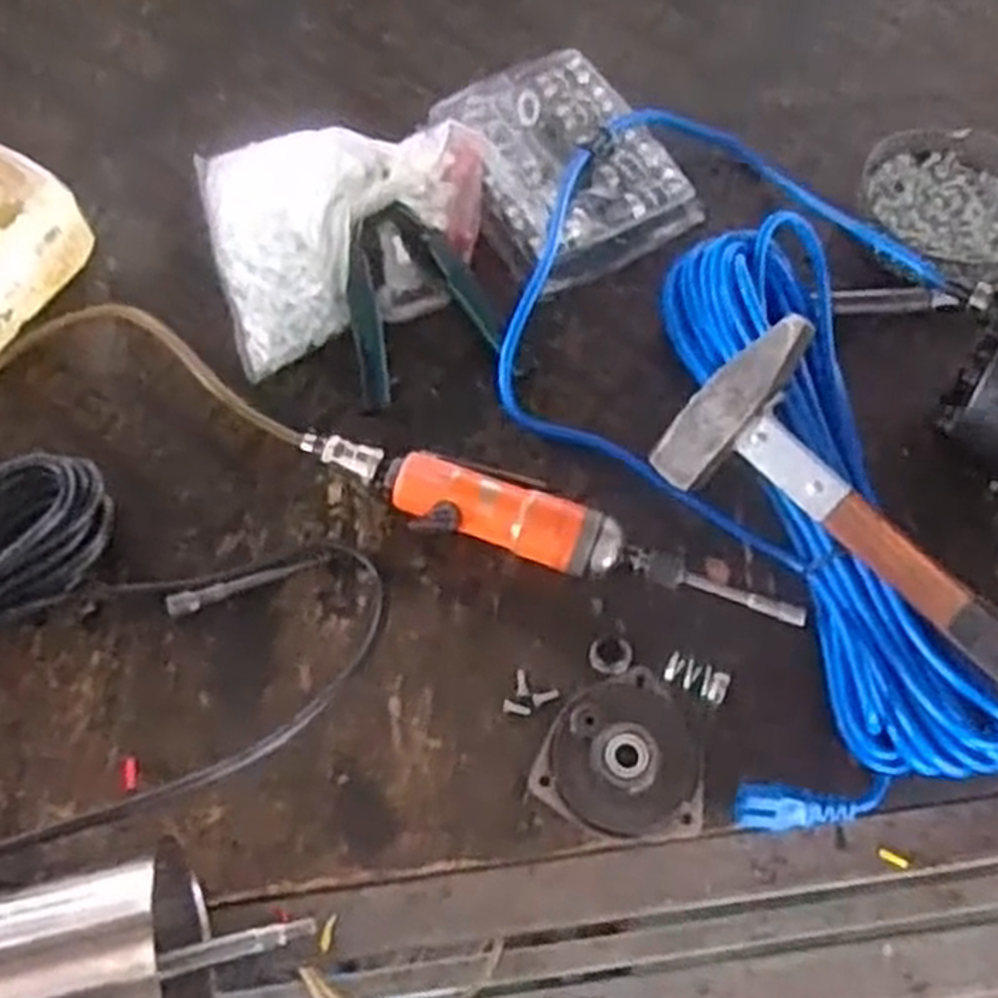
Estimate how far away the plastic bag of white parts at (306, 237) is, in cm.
72.8
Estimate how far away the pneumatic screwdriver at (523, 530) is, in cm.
65.3
